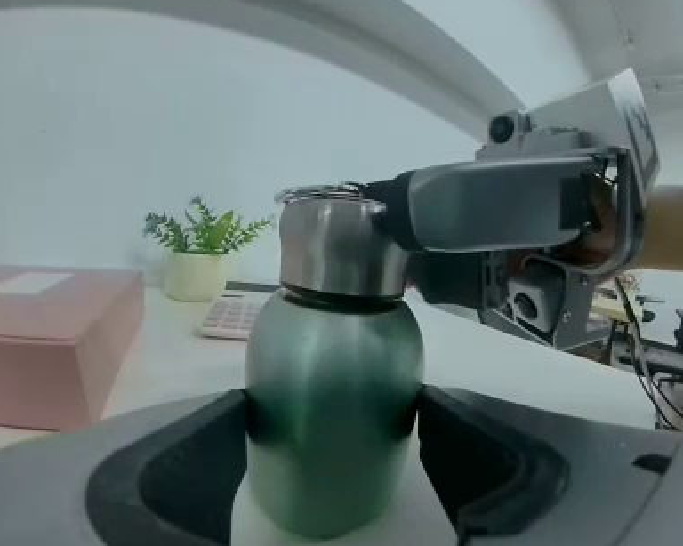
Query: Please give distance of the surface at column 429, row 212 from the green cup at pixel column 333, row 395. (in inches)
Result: Around 2.2in
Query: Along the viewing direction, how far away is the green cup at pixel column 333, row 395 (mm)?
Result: Around 71mm
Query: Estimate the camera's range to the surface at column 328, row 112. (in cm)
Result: Around 57.3cm
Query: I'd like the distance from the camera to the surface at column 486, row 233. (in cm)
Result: Around 6.7cm
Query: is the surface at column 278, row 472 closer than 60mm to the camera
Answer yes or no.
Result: No
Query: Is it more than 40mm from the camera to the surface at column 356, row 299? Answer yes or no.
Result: Yes
